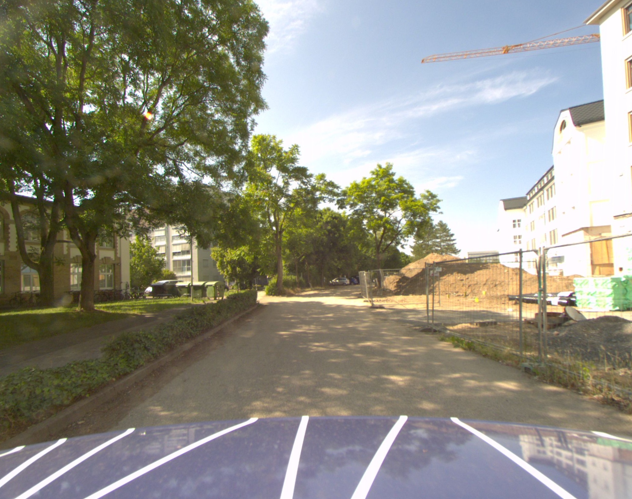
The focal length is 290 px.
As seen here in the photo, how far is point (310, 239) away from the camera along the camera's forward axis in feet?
99.4

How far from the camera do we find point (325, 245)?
3691 centimetres

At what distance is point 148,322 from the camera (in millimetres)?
10392

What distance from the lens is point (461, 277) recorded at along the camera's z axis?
863 inches

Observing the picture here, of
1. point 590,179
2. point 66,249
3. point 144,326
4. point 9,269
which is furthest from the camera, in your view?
point 590,179

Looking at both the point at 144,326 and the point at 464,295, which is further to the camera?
the point at 464,295

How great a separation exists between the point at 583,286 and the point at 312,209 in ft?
56.9

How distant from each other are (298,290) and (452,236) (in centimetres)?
6256

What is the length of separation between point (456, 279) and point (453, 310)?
333 inches

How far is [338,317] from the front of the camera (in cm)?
1261

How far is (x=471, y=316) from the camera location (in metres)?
12.2

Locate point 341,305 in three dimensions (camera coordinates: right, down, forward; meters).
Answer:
(1.51, 3.40, 17.48)

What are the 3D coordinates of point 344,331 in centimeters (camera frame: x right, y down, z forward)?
(94, 268, 938)

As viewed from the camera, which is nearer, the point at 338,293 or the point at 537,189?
the point at 338,293

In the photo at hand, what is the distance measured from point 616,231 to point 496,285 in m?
11.1

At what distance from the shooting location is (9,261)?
61.6 feet

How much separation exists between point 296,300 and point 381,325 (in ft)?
39.8

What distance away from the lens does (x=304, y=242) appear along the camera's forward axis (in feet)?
99.4

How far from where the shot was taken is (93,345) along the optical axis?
6.82 metres

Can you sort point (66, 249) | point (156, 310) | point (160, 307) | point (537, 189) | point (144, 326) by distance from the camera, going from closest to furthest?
point (144, 326)
point (156, 310)
point (160, 307)
point (66, 249)
point (537, 189)

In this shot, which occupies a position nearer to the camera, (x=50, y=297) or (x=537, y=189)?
(x=50, y=297)

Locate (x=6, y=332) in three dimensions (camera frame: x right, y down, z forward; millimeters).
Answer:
(-9454, 2523, 8372)

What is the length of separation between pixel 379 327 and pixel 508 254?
77295 millimetres
